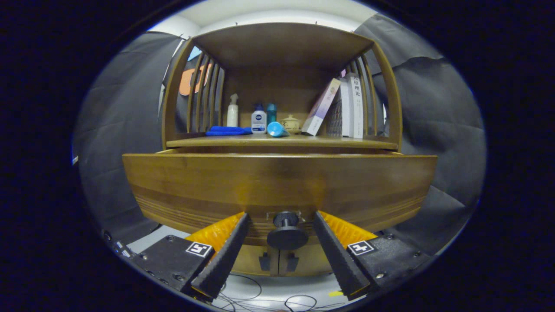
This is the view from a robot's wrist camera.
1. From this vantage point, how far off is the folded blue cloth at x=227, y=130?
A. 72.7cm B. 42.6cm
B. 42.6cm
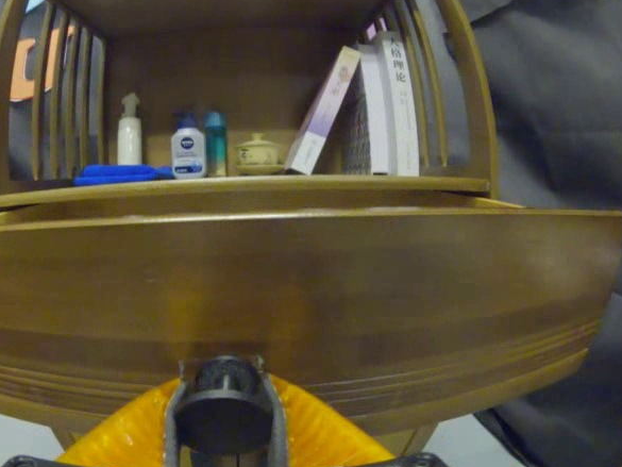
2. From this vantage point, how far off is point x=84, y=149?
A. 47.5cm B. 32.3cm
A. 47.5cm
